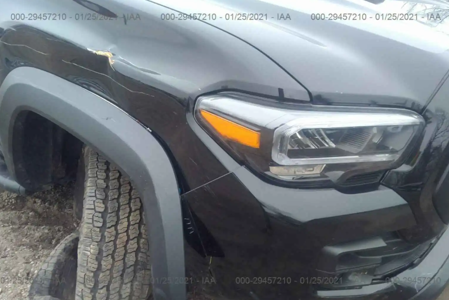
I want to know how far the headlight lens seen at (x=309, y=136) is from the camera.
Roughly 131.6 cm from the viewpoint.
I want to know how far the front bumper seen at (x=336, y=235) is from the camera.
Roughly 136.9 cm from the viewpoint.
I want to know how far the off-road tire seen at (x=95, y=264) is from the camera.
Roughly 170.0 cm from the viewpoint.
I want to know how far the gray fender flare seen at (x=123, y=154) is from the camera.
Roughly 146.5 cm from the viewpoint.
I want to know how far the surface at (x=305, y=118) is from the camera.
Roughly 131.2 cm from the viewpoint.
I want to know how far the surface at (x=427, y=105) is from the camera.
Roughly 133.8 cm from the viewpoint.
